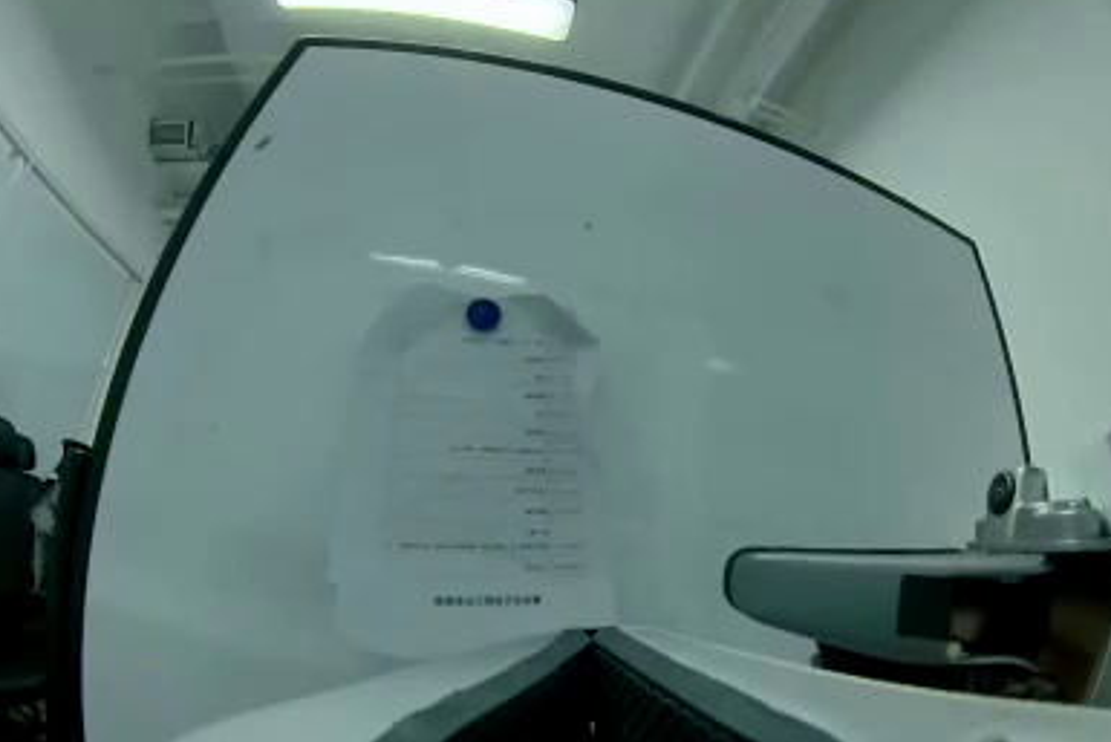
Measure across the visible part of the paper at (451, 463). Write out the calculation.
True span ~ 21.4 cm
Endpoints: (334, 471), (599, 453)
Span in pixels = sqrt((599 - 334)**2 + (471 - 453)**2) = 266 px
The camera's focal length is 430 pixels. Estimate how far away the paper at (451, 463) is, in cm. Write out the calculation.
Depth = focal length * true span / span in pixels = 430 * 21.4 / 266 = 34.6 cm
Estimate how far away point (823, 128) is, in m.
1.719
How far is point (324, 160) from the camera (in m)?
0.379
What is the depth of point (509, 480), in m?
0.341
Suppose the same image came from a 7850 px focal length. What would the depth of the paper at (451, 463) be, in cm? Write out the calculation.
Depth = focal length * true span / span in pixels = 7850 * 21.4 / 266 = 631.5 cm
